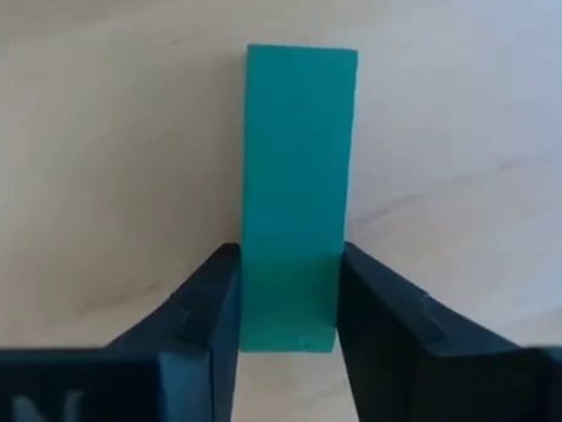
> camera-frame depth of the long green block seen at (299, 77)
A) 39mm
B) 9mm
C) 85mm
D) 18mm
C) 85mm
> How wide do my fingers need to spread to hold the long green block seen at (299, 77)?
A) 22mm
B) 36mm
A) 22mm
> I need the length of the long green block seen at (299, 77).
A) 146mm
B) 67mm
B) 67mm
